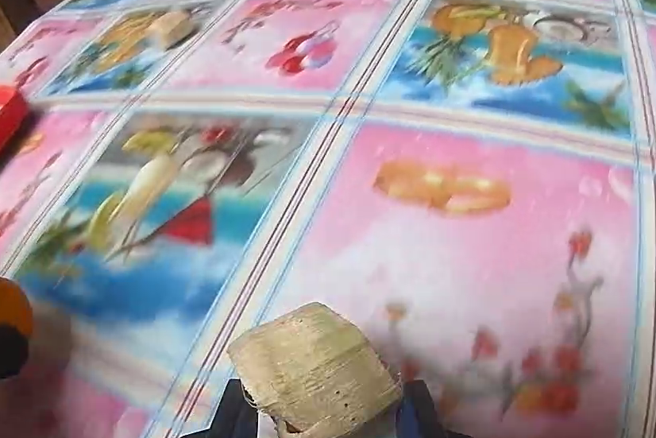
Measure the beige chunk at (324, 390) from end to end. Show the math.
Actual span ≈ 3.1 cm
Edges: (275, 319), (352, 432)
Apparent span = √((352 − 275)² + (432 − 319)²) = 137 px
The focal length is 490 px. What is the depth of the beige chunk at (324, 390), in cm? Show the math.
Depth = focal length × actual span / apparent span = 490 × 3.1 / 137 = 11.1 cm
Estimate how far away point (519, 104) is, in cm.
20.1
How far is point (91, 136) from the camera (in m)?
0.27
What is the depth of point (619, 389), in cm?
12.4
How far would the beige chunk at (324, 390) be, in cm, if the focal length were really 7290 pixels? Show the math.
Depth = focal length × actual span / apparent span = 7290 × 3.1 / 137 = 165.0 cm
